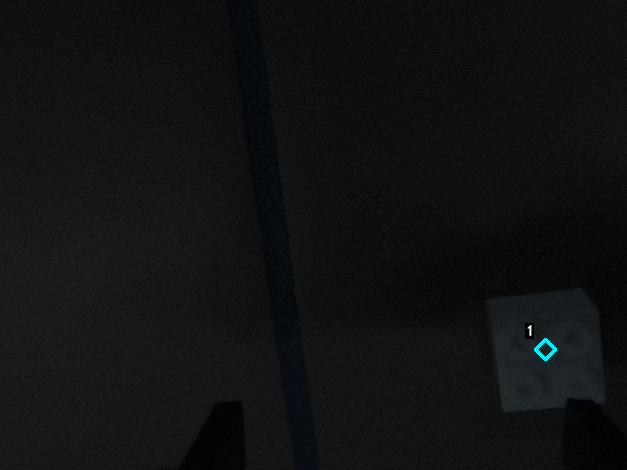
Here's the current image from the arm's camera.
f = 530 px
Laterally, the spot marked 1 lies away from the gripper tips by 1.7 inches to the right.
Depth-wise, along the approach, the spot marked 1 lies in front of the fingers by 0.2 inches.
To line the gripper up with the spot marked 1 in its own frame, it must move 0.7 inches up.
